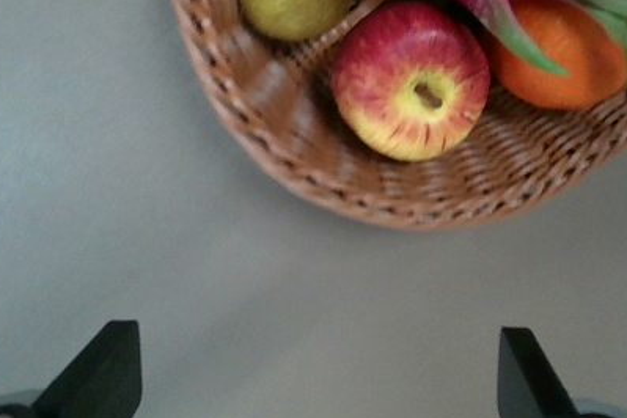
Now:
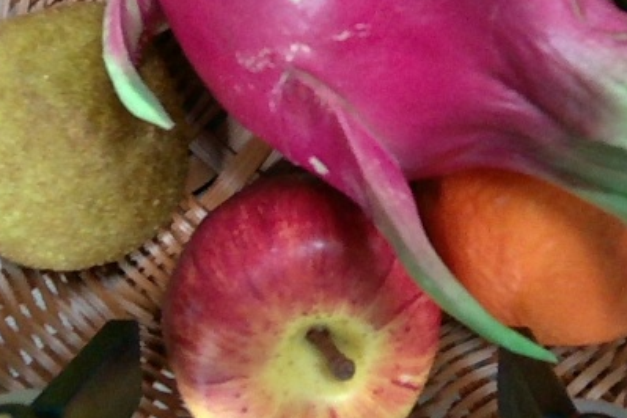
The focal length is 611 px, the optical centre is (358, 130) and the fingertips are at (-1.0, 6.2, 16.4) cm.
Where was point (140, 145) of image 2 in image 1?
out of view
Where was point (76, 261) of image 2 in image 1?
[302, 32]
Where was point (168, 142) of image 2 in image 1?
out of view
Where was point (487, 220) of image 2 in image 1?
[535, 27]
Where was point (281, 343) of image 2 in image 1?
[406, 84]
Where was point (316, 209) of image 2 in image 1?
[432, 14]
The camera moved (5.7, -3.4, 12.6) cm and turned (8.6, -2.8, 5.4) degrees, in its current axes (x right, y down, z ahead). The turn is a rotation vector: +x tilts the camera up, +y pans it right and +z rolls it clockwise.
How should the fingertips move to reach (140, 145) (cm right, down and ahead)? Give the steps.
In image 1: out of view, so can't triangulate
Depth by eye ≈ 15.4 cm
Right of the camera = (x − centre x) × depth ÷ focal length = (140 − 358) × 15.4 ÷ 611 = -5.5 cm
Down from the camera = (y − centre y) × depth ÷ focal length = (145 − 130) × 15.4 ÷ 611 = 0.4 cm
Offset = (right, down, depth) − fingertips = (-5.5, 0.4, 15.4) − (-1.0, 6.2, 16.4) = (-4.5, -5.8, -1.0) cm
Would the fingertips close on that exact spot? no
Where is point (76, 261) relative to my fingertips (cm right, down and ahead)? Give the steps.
In image 1: (302, 32)
Lens distortion: small
Corrected for the turn = (302, 32) rotated by (-8.6, 2.8, -5.4) degrees = (328, 129)
Disparity in x = 328 − 76 = 252 px
Pixels from centre = 328 − 358 = -30 px
Depth = (focal length × move right − pixels from centre × move ahead) ÷ disparity = (611 × 5.7 − (-30) × 12.6) ÷ 252 = (3482.7 − (-378)) ÷ 252 = 3860.7 ÷ 252 = 15.3 cm
Right of the camera = (x − centre x) × depth ÷ focal length = (76 − 358) × 15.3 ÷ 611 = -7.1 cm
Down from the camera = (y − centre y) × depth ÷ focal length = (261 − 130) × 15.3 ÷ 611 = 3.3 cm
Offset = (right, down, depth) − fingertips = (-7.1, 3.3, 15.3) − (-1.0, 6.2, 16.4) = (-6.1, -2.9, -1.1) cm
Would the fingertips close on that exact spot? no
